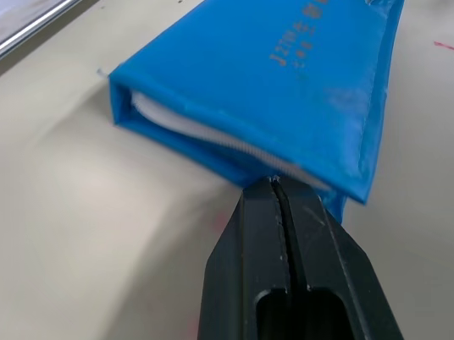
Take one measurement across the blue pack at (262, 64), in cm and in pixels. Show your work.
Physical span ≈ 8.1 cm
Opposite edges: (165, 30), (384, 107)
Apparent span = √((384 − 165)² + (107 − 30)²) = 232 px
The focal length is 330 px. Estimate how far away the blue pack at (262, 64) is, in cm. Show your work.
Distance = focal length × physical span ÷ apparent span = 330 × 8.1 ÷ 232 = 11.5 cm
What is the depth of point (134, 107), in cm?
10.9
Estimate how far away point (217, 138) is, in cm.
9.5
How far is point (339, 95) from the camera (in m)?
0.111
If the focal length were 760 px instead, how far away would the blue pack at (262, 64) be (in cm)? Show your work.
Distance = focal length × physical span ÷ apparent span = 760 × 8.1 ÷ 232 = 26.5 cm
